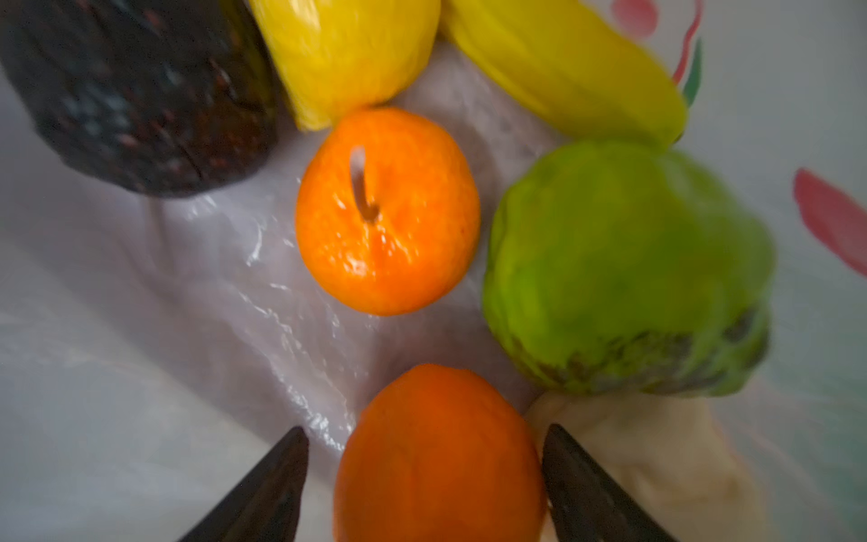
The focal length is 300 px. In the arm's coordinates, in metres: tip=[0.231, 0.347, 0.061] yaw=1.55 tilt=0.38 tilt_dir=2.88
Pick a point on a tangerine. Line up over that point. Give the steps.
Tangerine: at (438, 460)
Spot straight below the gripper: (423, 440)
Offset right in the picture ≈ 0.003 m
Offset up in the picture ≈ 0.004 m
Picture right, in the arm's axes = (cos(yaw), sin(yaw)) = (cos(1.55), sin(1.55)) = (0.021, 1.000)
Picture up, in the arm's axes = (-sin(yaw), cos(yaw)) = (-1.000, 0.021)
Move = offset right · picture right + offset up · picture up = 0.003 · (0.021, 1.000) + 0.004 · (-1.000, 0.021) = (-0.004, 0.003) m
Goal = tip + move = (0.231, 0.347) + (-0.004, 0.003) = (0.227, 0.350) m
Distance to move = √((-0.004)² + 0.003²) = 0.005 m
Already lined up (within 0.02 m)? 0.005 < 0.02, so yes
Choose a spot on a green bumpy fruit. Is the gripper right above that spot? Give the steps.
Green bumpy fruit: at (624, 267)
Spot straight below the gripper: (423, 440)
Offset right in the picture ≈ 0.044 m
Offset up in the picture ≈ 0.053 m
Picture right, in the arm's axes = (cos(yaw), sin(yaw)) = (cos(1.55), sin(1.55)) = (0.021, 1.000)
Picture up, in the arm's axes = (-sin(yaw), cos(yaw)) = (-1.000, 0.021)
Move = offset right · picture right + offset up · picture up = 0.044 · (0.021, 1.000) + 0.053 · (-1.000, 0.021) = (-0.052, 0.045) m
Goal = tip + move = (0.231, 0.347) + (-0.052, 0.045) = (0.179, 0.392) m
Distance to move = √((-0.052)² + 0.045²) = 0.069 m
Lined up (within 0.02 m)? 0.069 ≥ 0.02, so no
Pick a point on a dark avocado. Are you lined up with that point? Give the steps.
Dark avocado: at (140, 94)
Spot straight below the gripper: (423, 440)
Offset right in the picture ≈ -0.061 m
Offset up in the picture ≈ 0.088 m
Picture right, in the arm's axes = (cos(yaw), sin(yaw)) = (cos(1.55), sin(1.55)) = (0.021, 1.000)
Picture up, in the arm's axes = (-sin(yaw), cos(yaw)) = (-1.000, 0.021)
Move = offset right · picture right + offset up · picture up = -0.061 · (0.021, 1.000) + 0.088 · (-1.000, 0.021) = (-0.089, -0.059) m
Goal = tip + move = (0.231, 0.347) + (-0.089, -0.059) = (0.142, 0.288) m
Distance to move = √((-0.089)² + (-0.059)²) = 0.107 m
Lined up (within 0.02 m)? 0.107 ≥ 0.02, so no
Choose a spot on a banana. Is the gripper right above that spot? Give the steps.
Banana: at (563, 69)
Spot straight below the gripper: (423, 440)
Offset right in the picture ≈ 0.048 m
Offset up in the picture ≈ 0.110 m
Picture right, in the arm's axes = (cos(yaw), sin(yaw)) = (cos(1.55), sin(1.55)) = (0.021, 1.000)
Picture up, in the arm's axes = (-sin(yaw), cos(yaw)) = (-1.000, 0.021)
Move = offset right · picture right + offset up · picture up = 0.048 · (0.021, 1.000) + 0.110 · (-1.000, 0.021) = (-0.109, 0.050) m
Goal = tip + move = (0.231, 0.347) + (-0.109, 0.050) = (0.122, 0.397) m
Distance to move = √((-0.109)² + 0.050²) = 0.120 m
Lined up (within 0.02 m)? 0.120 ≥ 0.02, so no
